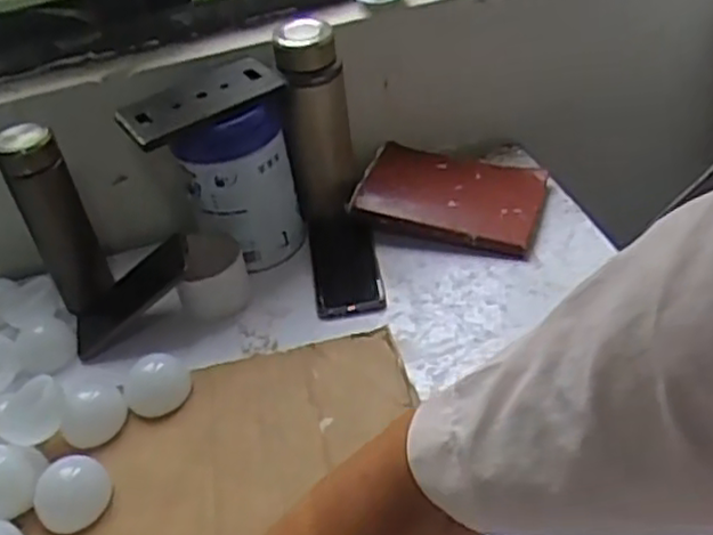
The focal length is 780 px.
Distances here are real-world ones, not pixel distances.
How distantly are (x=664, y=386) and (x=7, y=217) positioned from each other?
0.867 metres

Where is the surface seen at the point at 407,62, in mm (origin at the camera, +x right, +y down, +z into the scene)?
(66, -266, 997)

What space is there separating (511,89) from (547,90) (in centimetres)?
5.3

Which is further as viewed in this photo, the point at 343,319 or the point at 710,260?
the point at 343,319

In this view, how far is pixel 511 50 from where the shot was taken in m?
1.037

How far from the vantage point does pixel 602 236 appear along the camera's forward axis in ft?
2.964

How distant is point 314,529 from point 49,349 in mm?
530

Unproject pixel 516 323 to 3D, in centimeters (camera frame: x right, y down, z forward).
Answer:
(16.3, 5.6, 80.5)

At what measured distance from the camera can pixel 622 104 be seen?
1.158 m

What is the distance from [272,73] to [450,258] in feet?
0.950

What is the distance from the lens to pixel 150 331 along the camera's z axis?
0.867 metres

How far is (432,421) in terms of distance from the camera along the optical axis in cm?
38.9

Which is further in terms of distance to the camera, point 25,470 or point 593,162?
point 593,162

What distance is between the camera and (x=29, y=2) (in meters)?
0.844

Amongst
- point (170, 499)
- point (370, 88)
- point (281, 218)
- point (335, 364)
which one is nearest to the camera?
point (170, 499)

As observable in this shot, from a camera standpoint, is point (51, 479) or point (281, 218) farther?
point (281, 218)

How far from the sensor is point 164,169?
941 millimetres

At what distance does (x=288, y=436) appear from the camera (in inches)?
28.75

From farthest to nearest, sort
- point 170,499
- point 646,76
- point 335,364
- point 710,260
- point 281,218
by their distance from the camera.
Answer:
1. point 646,76
2. point 281,218
3. point 335,364
4. point 170,499
5. point 710,260

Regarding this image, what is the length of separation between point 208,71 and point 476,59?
1.211 feet

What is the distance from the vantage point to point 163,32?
903mm

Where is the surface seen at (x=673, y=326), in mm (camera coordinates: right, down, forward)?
(107, 20, 267)

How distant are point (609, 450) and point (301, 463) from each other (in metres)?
0.451
